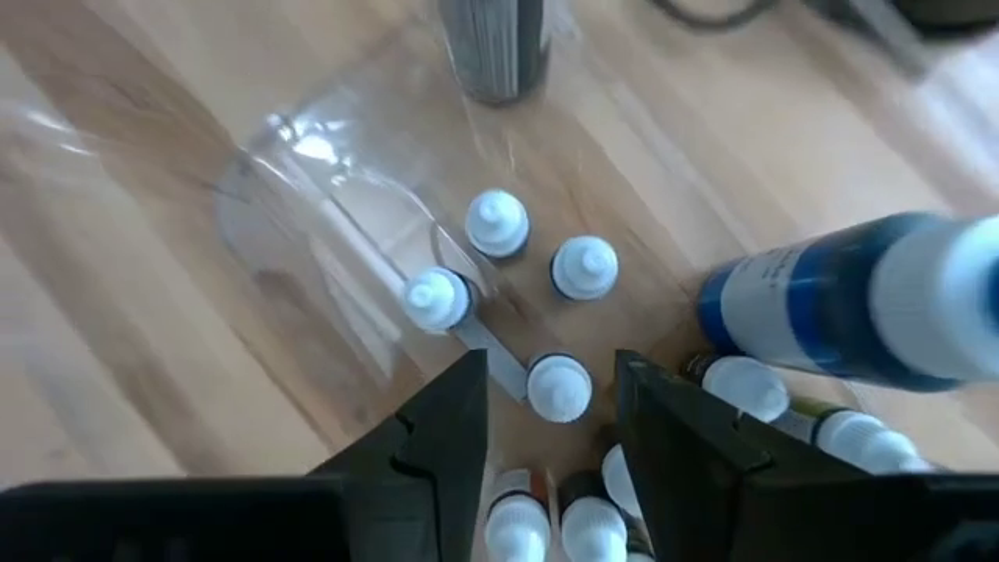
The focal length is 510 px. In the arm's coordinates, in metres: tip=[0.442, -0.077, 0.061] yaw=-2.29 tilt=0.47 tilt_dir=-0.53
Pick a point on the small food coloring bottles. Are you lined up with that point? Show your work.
Small food coloring bottles: pixel (558, 387)
Going straight down, the gripper lands at: (556, 359)
Offset right in the image ≈ 0.000 m
Offset up in the image ≈ -0.008 m
Image right, in the arm's axes = (cos(yaw), sin(yaw)) = (cos(-2.29), sin(-2.29)) = (-0.659, -0.752)
Image up, in the arm's axes = (-sin(yaw), cos(yaw)) = (0.752, -0.659)
Move = offset right · image right + offset up · image up = 0.000 · (-0.659, -0.752) + (-0.008) · (0.752, -0.659) = (-0.006, 0.005) m
Target = tip + move = (0.442, -0.077) + (-0.006, 0.005) = (0.436, -0.072) m
Distance to move = √((-0.006)² + 0.005²) = 0.008 m
Lined up (within 0.02 m)? 0.008 < 0.02, so yes
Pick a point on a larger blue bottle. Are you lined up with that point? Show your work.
Larger blue bottle: pixel (874, 305)
Going straight down, the gripper lands at: (556, 359)
Offset right in the image ≈ 0.058 m
Offset up in the image ≈ 0.012 m
Image right, in the arm's axes = (cos(yaw), sin(yaw)) = (cos(-2.29), sin(-2.29)) = (-0.659, -0.752)
Image up, in the arm's axes = (-sin(yaw), cos(yaw)) = (0.752, -0.659)
Move = offset right · image right + offset up · image up = 0.058 · (-0.659, -0.752) + 0.012 · (0.752, -0.659) = (-0.029, -0.052) m
Target = tip + move = (0.442, -0.077) + (-0.029, -0.052) = (0.413, -0.129) m
Distance to move = √((-0.029)² + (-0.052)²) = 0.060 m
Lined up (within 0.02 m)? 0.060 ≥ 0.02, so no
